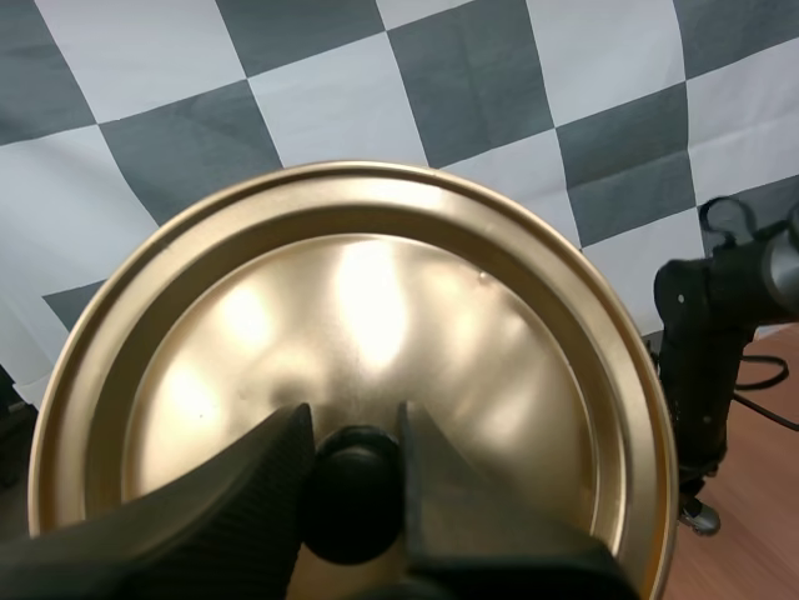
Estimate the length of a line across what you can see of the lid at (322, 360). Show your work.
Physical size ≈ 16.6 cm
Edges: (71, 334), (661, 396)
Size in pixels = √((661 − 71)² + (396 − 334)²) = 593 px
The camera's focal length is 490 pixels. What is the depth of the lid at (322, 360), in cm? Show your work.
Distance = focal length × physical size ÷ size in pixels = 490 × 16.6 ÷ 593 = 13.7 cm
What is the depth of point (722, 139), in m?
0.589
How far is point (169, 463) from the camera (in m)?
0.142
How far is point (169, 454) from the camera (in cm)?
14.3
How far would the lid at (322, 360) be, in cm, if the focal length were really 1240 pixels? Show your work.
Distance = focal length × physical size ÷ size in pixels = 1240 × 16.6 ÷ 593 = 34.7 cm
